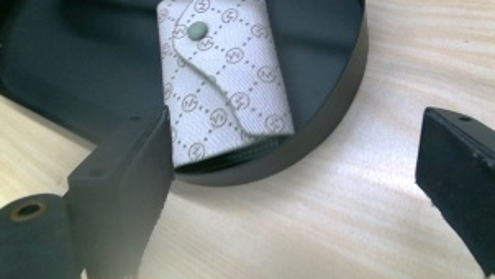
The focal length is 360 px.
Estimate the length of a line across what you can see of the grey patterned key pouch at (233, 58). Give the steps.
Actual size ≈ 6.0 cm
Opposite edges: (162, 73), (275, 50)
Size in pixels = √((275 - 162)² + (73 - 50)²) = 115 px
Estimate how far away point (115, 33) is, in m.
0.238
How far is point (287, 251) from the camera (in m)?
0.154
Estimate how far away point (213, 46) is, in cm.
17.1
